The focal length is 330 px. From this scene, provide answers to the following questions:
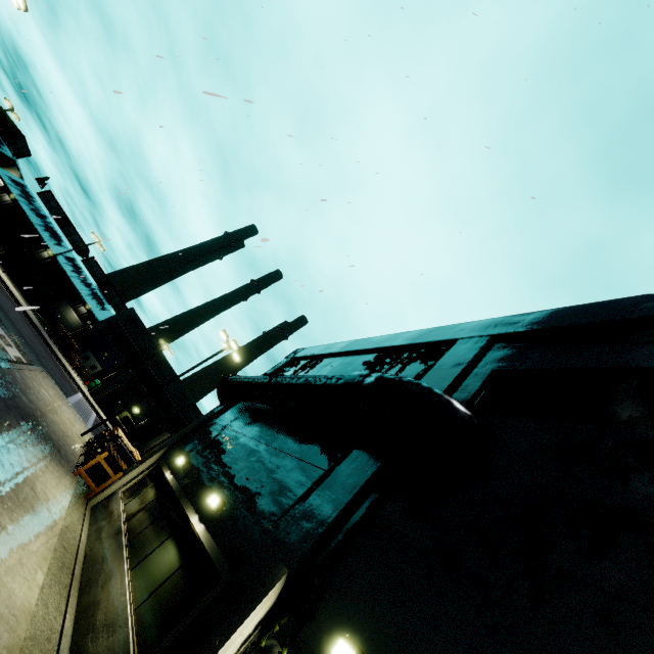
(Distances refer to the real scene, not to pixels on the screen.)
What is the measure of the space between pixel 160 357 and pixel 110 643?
4938cm

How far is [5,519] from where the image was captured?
632 centimetres

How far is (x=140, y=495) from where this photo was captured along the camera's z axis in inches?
438

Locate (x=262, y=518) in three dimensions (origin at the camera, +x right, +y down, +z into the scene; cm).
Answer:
(-128, 377, 644)

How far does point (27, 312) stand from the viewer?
3288 centimetres

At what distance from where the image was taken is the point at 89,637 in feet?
19.0

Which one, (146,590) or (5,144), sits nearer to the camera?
(146,590)

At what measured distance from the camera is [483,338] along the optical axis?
8312 mm

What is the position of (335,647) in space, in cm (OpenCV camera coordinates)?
(9, 341, 348)

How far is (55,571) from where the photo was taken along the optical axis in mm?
7137

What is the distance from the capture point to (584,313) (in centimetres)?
698

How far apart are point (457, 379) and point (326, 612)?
4.91 meters

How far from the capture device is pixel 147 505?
10055mm

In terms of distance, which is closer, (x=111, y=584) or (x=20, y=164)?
(x=111, y=584)

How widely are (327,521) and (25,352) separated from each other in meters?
24.6

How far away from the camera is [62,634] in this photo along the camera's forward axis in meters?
5.88

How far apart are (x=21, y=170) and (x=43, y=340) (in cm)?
3940

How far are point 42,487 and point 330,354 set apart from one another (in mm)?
10108

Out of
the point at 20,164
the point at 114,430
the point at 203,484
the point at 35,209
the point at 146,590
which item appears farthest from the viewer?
the point at 20,164

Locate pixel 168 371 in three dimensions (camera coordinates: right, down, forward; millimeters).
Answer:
(-24418, 6831, 50250)

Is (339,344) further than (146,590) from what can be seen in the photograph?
Yes

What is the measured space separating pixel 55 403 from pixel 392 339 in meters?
18.3

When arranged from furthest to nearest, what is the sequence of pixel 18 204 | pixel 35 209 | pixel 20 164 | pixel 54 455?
pixel 20 164, pixel 35 209, pixel 18 204, pixel 54 455
